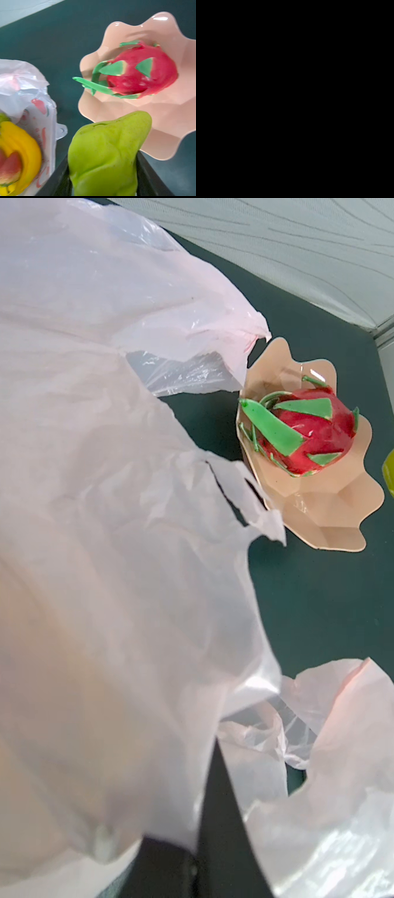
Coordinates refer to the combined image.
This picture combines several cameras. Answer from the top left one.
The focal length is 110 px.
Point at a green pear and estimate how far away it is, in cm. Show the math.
Position in the image: (104, 152)
Opposite edges: (67, 153), (136, 153)
Span in the image = 136 − 67 = 69 px
Real span ≈ 5.3 cm
Distance = focal length × real span / span in the image = 110 × 5.3 / 69 = 8.4 cm
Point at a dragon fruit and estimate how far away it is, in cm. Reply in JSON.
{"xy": [141, 76], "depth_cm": 17.6}
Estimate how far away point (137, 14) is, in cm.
28.1
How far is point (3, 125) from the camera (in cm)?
33.3
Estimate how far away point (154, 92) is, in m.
0.20
